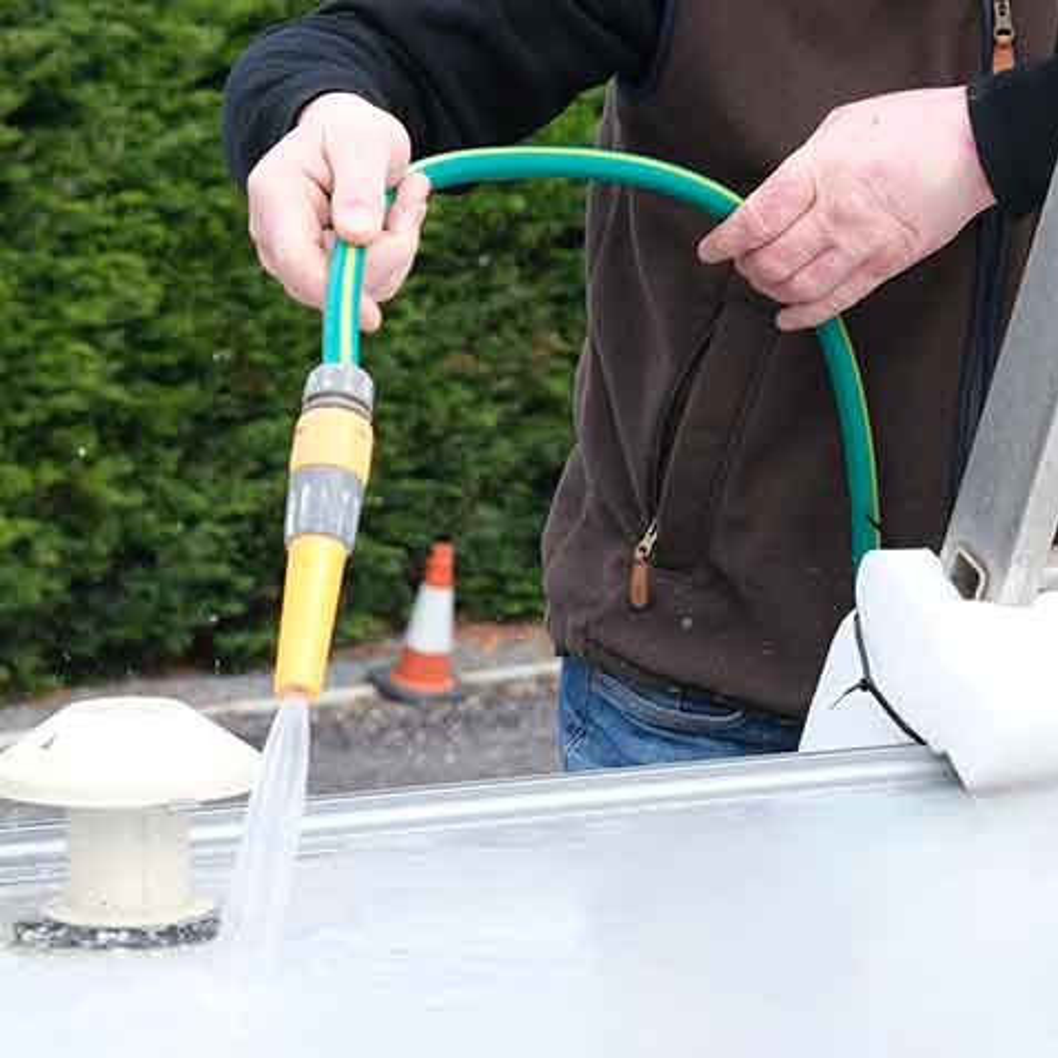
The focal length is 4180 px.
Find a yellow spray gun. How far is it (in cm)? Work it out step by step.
Pixel: (324, 520)
Edges: (298, 693), (347, 364)
Size in pixels = √((347 - 298)² + (693 - 364)²) = 333 px
True size ≈ 22.9 cm
Distance from the camera = focal length · true size / size in pixels = 4180 · 22.9 / 333 = 287.5 cm
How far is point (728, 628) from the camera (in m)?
3.97
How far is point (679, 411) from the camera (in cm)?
391.3
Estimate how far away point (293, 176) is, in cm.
338.1
